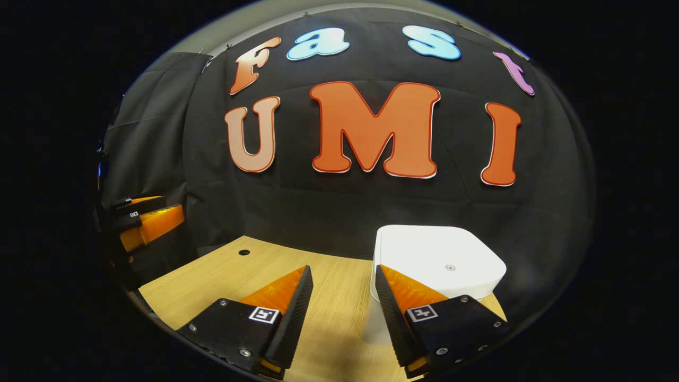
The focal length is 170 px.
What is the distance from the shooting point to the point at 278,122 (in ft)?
1.485

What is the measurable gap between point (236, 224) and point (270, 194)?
0.340 metres

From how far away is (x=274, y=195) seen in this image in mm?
583

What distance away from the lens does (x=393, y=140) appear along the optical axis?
0.400m

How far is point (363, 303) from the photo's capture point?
15.75 inches

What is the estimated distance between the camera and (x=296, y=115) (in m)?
0.431

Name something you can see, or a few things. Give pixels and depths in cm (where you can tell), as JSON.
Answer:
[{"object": "wooden worktop", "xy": [233, 276], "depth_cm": 45.1}, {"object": "black cloth wall", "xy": [339, 207], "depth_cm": 53.2}, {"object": "white bin", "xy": [437, 260]}]

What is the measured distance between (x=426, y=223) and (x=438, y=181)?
0.156 m

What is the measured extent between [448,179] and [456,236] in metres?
0.207

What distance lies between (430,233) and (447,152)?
25.5 cm

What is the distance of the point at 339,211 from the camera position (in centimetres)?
53.8

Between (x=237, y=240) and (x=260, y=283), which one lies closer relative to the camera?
(x=260, y=283)

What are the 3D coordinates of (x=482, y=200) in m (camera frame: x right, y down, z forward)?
(0.444, 0.018, 0.395)

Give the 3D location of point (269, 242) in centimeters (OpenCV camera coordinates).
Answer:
(-33.2, 24.6, 71.7)

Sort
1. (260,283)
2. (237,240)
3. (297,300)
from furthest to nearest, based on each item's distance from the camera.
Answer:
1. (237,240)
2. (260,283)
3. (297,300)

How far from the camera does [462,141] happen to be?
0.350m

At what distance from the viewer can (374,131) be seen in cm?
40.1
